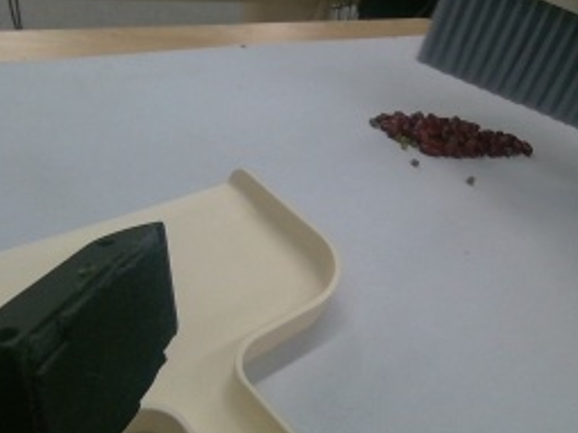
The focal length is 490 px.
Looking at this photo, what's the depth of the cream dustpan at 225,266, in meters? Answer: 0.230 m.
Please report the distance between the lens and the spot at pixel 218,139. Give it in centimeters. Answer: 32.1 cm.
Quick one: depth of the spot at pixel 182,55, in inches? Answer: 16.4 in.
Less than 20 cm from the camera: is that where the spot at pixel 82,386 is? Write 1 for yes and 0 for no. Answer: 1
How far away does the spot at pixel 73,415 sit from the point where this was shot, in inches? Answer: 2.6 in.
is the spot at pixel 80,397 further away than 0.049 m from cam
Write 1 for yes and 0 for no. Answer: 1
